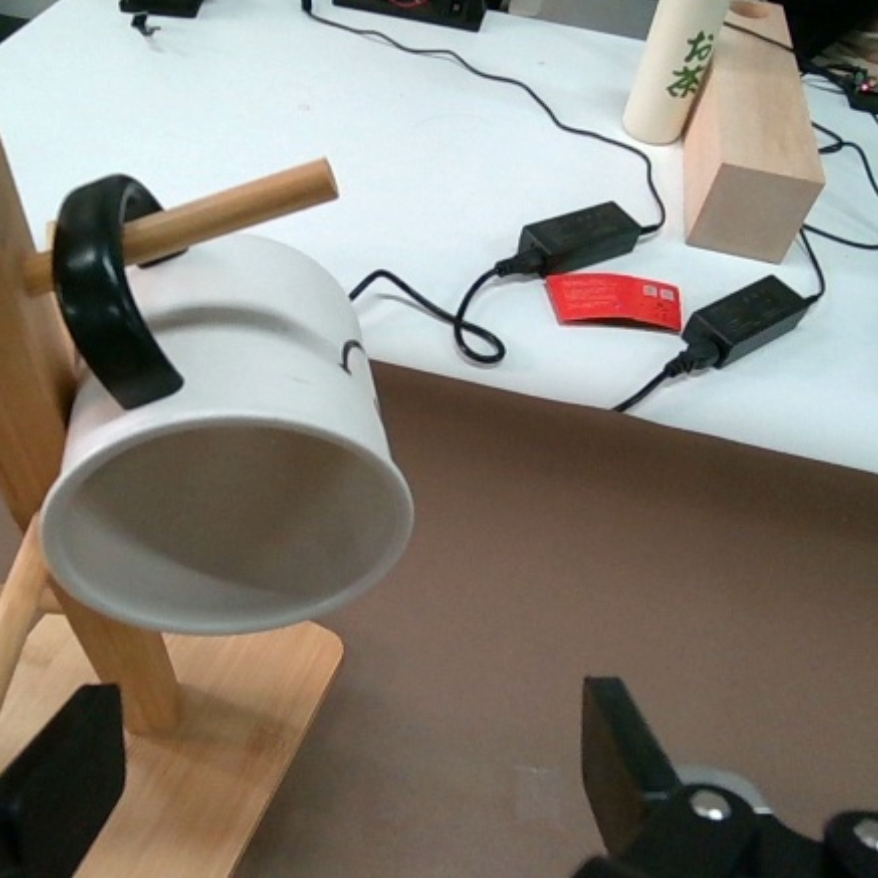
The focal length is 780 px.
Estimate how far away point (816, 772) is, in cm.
42.7
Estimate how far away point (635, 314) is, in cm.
66.3
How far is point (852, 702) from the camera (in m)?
0.456
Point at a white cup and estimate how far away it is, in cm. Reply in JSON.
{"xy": [242, 505], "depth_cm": 25.0}
